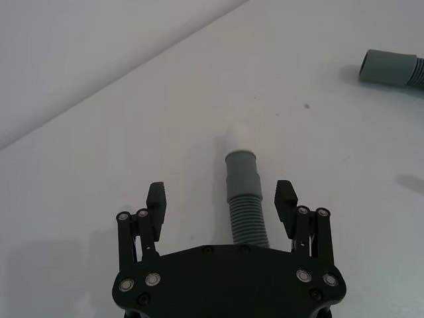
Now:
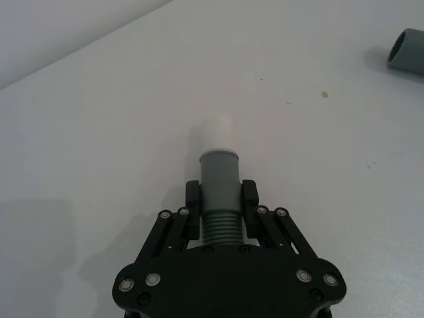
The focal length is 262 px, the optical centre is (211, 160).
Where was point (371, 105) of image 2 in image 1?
[343, 112]
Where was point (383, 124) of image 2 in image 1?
[353, 127]
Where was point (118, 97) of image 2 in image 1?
[143, 120]
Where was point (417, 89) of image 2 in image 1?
[381, 97]
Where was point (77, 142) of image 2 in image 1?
[113, 155]
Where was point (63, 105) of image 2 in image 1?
[101, 128]
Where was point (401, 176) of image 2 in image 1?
[367, 166]
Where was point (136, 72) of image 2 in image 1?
[156, 100]
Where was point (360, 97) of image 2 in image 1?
[334, 107]
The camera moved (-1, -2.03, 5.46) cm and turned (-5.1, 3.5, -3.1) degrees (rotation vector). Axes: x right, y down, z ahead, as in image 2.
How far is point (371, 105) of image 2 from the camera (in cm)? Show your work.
In image 1: (343, 112)
Lens distortion: small
Corrected for the turn = (343, 112) rotated by (5.1, -3.5, 3.1) degrees = (329, 96)
Parallax in x = 329 - 371 = -42 px
Pixels from centre = 329 - 211 = 118 px
Depth = (focal length * move right - pixels from centre * move ahead) / parallax = (262 * (-1) - 118 * 5.46) / (-42) = (-262 - 644.28) / (-42) = -906.28 / (-42) = 21.6 cm
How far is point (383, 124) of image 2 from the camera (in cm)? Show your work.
In image 1: (353, 127)
Lens distortion: small
Corrected for the turn = (353, 127) rotated by (5.1, -3.5, 3.1) degrees = (337, 112)
Parallax in x = 337 - 383 = -46 px
Pixels from centre = 337 - 211 = 126 px
Depth = (focal length * move right - pixels from centre * move ahead) / parallax = (262 * (-1) - 126 * 5.46) / (-46) = (-262 - 687.96) / (-46) = -949.96 / (-46) = 20.7 cm
